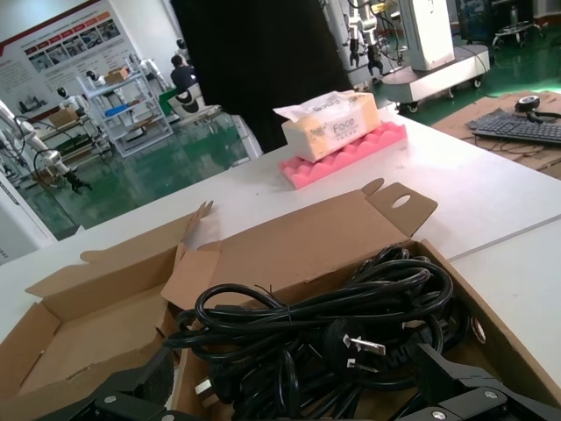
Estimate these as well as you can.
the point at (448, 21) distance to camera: 2217mm
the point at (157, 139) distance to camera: 5857mm
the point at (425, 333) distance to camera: 250mm
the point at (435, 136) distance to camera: 583mm
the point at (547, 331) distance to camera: 252mm
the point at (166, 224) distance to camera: 718mm
